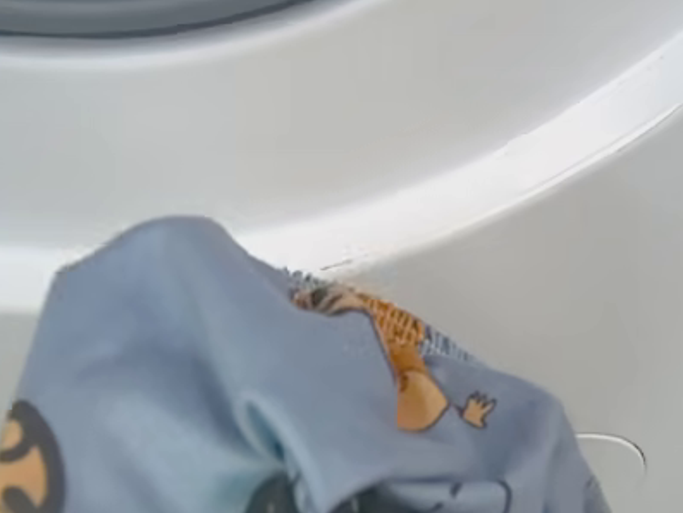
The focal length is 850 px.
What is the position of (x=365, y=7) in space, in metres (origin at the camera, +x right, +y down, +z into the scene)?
(0.006, -0.062, 0.221)

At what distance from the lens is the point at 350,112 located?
0.24m

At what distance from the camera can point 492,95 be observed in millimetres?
243

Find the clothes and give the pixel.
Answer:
(153,386)

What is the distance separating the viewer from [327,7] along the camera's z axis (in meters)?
0.22

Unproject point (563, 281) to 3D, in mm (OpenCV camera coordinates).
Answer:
(74, 9, 283)

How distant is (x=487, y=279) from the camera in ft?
0.91

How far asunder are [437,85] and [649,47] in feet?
0.19

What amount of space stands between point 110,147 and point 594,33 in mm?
134

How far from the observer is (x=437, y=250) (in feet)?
0.87

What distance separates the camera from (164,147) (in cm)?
23.9

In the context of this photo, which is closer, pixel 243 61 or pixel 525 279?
pixel 243 61

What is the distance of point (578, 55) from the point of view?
23.8cm

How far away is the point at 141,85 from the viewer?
8.87 inches

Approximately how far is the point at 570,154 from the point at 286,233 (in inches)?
3.43

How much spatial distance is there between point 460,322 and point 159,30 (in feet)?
0.45
